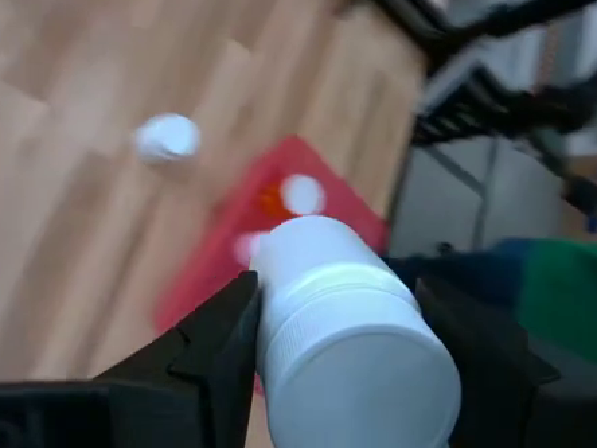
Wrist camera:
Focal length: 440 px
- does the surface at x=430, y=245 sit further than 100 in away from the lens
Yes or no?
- No
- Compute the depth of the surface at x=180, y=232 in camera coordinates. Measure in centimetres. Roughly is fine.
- 47 cm
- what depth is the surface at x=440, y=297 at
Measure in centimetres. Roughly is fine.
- 9 cm
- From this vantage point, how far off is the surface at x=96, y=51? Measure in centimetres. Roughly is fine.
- 42 cm
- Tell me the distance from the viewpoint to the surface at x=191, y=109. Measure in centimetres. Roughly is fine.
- 48 cm
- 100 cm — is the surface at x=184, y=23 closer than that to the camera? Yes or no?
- Yes
